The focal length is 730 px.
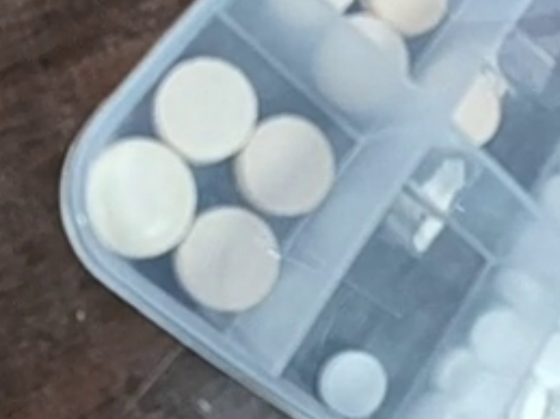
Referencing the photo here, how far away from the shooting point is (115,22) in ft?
0.267

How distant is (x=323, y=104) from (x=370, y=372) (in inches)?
1.27

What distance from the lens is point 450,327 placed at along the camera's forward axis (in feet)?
0.292

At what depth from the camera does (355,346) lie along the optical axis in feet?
0.279

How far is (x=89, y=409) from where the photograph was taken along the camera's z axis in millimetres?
79

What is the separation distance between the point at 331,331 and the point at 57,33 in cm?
4.7

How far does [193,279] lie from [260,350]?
0.035 feet

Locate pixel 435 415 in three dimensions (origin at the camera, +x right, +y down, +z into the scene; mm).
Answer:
(18, 25, 83)

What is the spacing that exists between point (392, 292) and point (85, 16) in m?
0.049

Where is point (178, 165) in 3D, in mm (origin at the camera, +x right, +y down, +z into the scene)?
(-11, -5, 79)

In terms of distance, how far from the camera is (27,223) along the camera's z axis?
0.254ft

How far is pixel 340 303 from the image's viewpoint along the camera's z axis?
3.35 inches

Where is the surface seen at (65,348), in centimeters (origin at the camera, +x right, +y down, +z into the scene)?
(-2.4, 1.5, 7.8)

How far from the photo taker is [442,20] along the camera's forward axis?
91 millimetres

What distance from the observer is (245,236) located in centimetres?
8.2

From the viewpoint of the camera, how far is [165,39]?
0.079m

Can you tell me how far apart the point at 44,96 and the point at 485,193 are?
55mm
